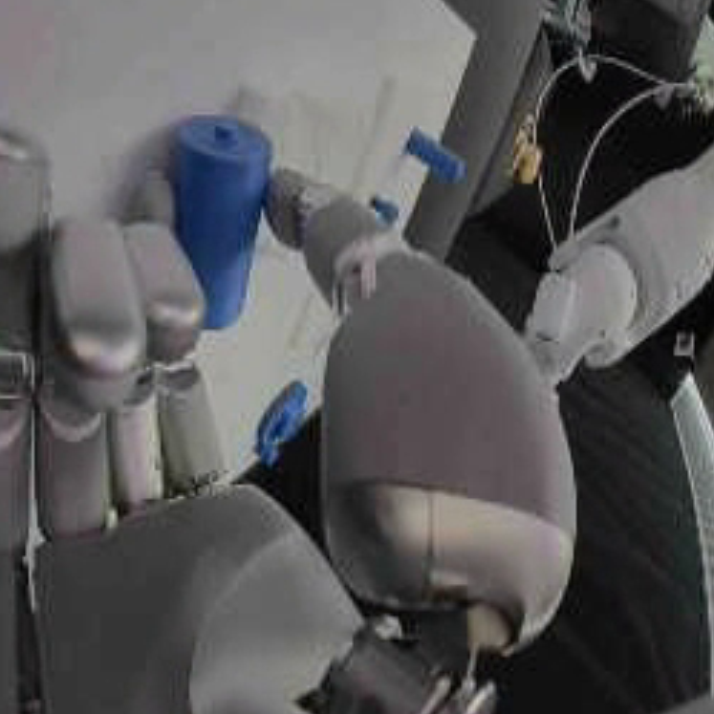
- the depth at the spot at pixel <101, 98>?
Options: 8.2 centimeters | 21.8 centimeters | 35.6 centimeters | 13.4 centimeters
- 8.2 centimeters
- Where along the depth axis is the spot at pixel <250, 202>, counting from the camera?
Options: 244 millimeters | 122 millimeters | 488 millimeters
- 122 millimeters
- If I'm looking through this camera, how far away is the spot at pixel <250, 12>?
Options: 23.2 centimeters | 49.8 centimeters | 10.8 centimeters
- 10.8 centimeters
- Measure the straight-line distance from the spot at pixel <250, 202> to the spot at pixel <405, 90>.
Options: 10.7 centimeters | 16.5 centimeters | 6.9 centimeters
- 16.5 centimeters
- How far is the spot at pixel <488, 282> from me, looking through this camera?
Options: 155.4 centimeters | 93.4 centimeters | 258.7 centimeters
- 258.7 centimeters
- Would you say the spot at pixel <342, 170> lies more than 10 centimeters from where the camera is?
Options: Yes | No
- Yes
